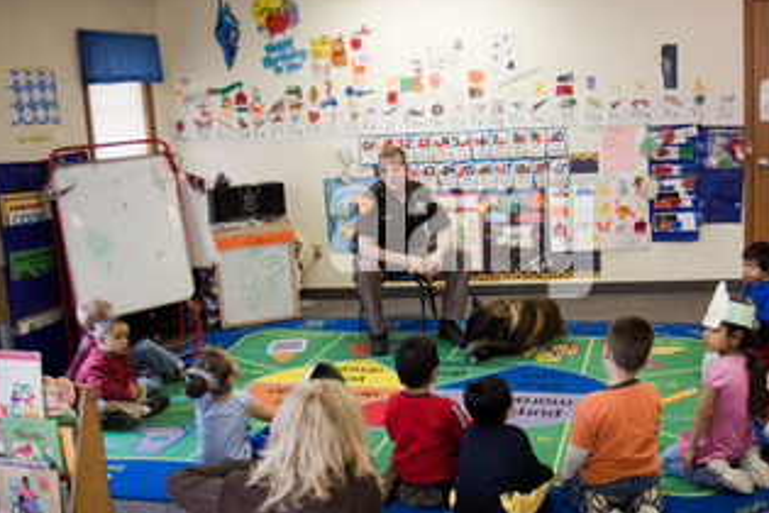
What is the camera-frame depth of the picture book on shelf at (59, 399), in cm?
254.1
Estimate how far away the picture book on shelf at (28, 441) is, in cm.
256.4
